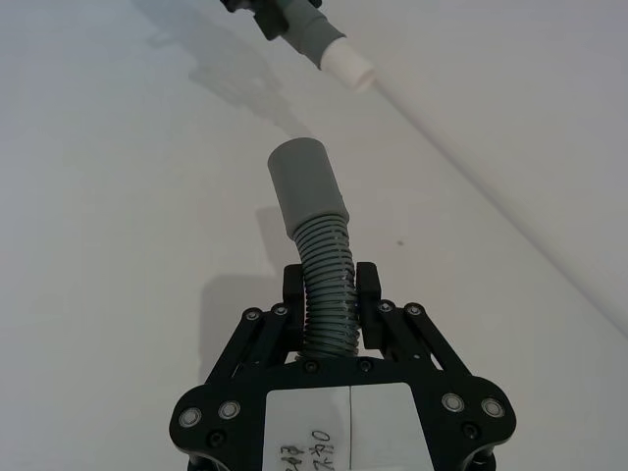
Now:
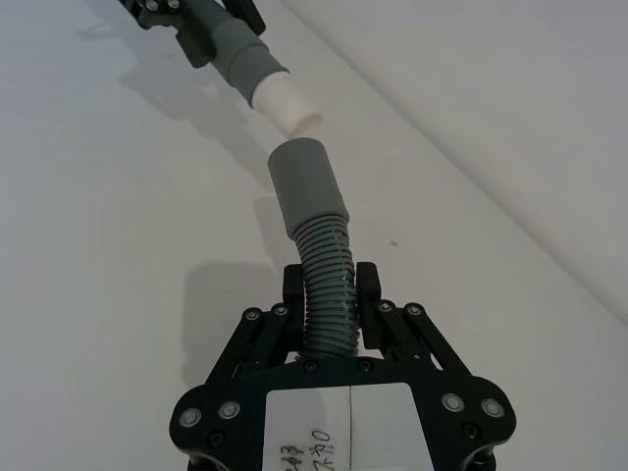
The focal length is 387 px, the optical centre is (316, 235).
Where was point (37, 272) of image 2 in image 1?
[83, 256]
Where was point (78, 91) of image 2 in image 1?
[114, 106]
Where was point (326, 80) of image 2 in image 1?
[333, 95]
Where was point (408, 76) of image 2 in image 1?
[410, 89]
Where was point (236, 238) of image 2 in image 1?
[249, 233]
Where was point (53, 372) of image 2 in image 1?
[96, 337]
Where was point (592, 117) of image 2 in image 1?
[575, 127]
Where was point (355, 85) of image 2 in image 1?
[360, 99]
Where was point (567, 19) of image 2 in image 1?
[550, 39]
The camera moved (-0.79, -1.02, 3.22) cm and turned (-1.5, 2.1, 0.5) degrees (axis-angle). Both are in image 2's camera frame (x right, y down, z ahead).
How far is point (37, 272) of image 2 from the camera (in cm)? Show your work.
Match in image 1: (83, 256)
Lens distortion: small
Corrected for the turn = (83, 256) rotated by (1.5, -2.1, -0.5) degrees = (64, 248)
Shift in x = 64 - 37 = 27 px
Pixels from centre = 64 - 316 = -252 px
Depth = (focal length × move right - pixels from centre × move ahead) / shift = (387 × (-0.79) - (-252) × 3.22) / 27 = (-305.73 - (-811.44)) / 27 = 505.71 / 27 = 18.7 cm
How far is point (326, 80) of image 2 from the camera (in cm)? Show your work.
Match in image 1: (333, 95)
Lens distortion: small
Corrected for the turn = (333, 95) rotated by (1.5, -2.1, -0.5) degrees = (318, 83)
Shift in x = 318 - 326 = -8 px, too small to triangulate
Estimated depth ≈ 38.1 cm
